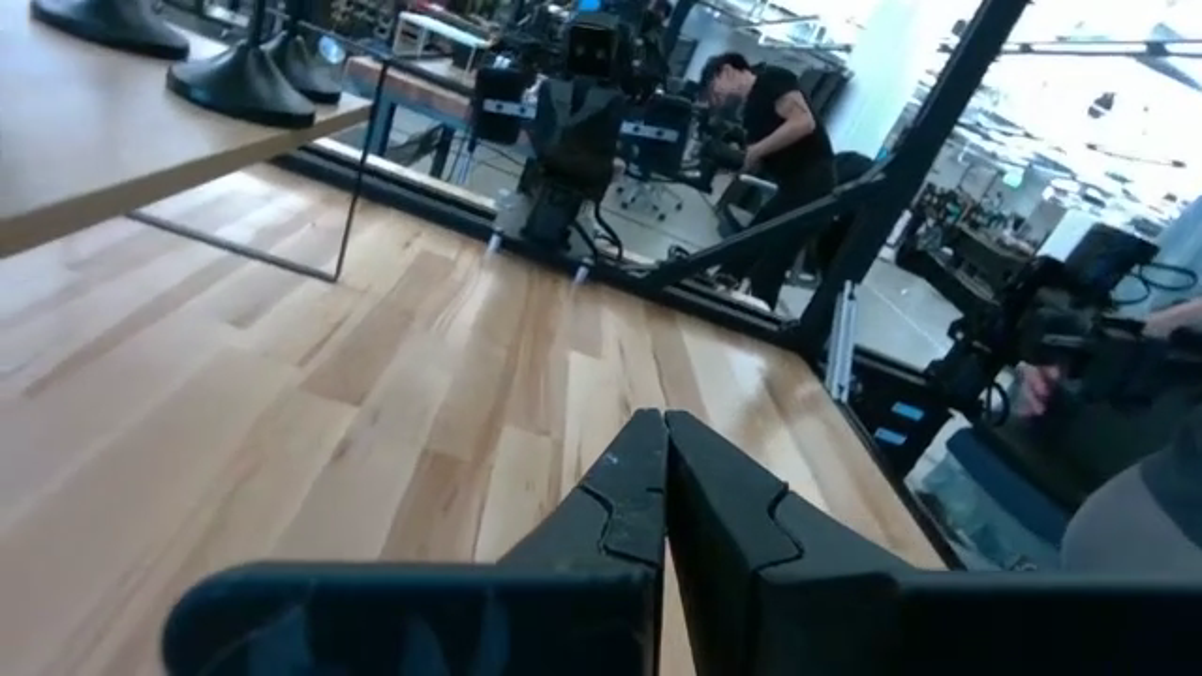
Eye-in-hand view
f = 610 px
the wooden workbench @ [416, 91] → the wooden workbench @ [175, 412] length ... 165 centimeters
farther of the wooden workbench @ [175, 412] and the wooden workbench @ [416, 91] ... The wooden workbench @ [416, 91]
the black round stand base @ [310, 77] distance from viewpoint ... 39 centimeters
